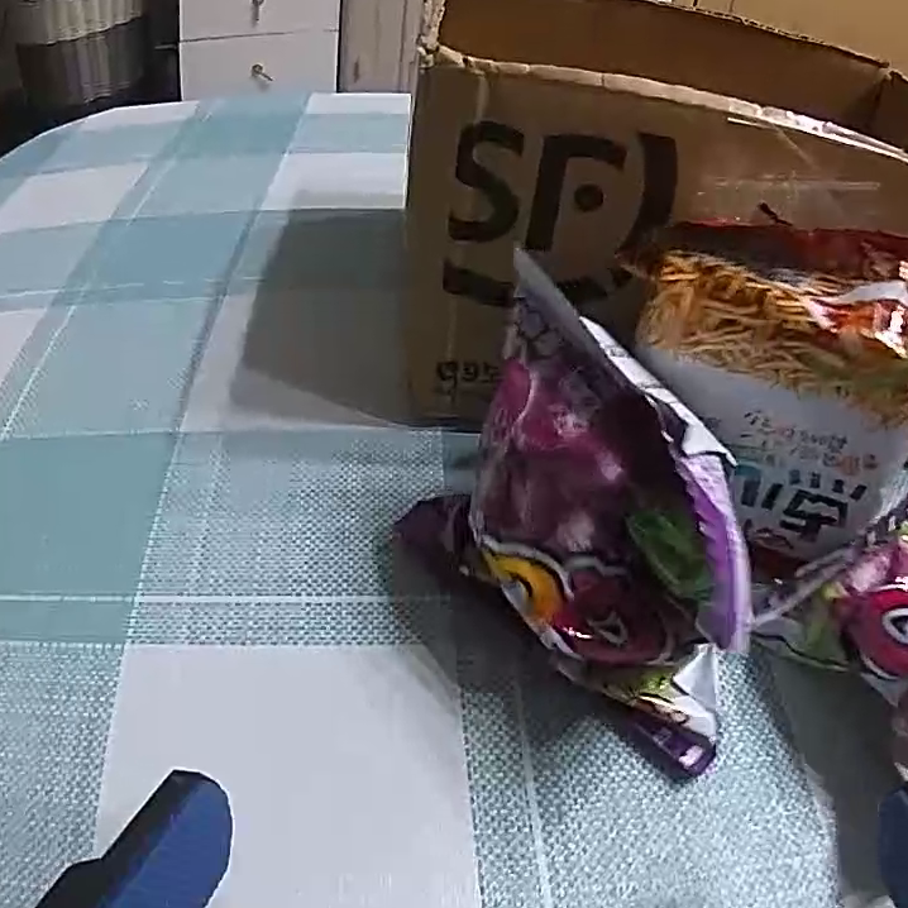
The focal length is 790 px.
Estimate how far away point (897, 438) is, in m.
0.179
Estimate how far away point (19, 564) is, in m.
0.190
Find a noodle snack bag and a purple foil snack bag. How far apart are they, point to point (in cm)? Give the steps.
Noodle snack bag: pixel (816, 353), depth ≈ 16.5 cm
Purple foil snack bag: pixel (598, 519), depth ≈ 15.9 cm
Gap in the image plane ≈ 6.3 cm
Depth gap = 16.5 - 15.9 = 0.6 cm
Total distance = √(gap in the image plane² + depth gap²) = √(6.3² + 0.6²) = 6.3 cm
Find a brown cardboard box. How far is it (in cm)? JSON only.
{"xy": [570, 119], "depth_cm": 17.4}
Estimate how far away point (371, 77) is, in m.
1.548
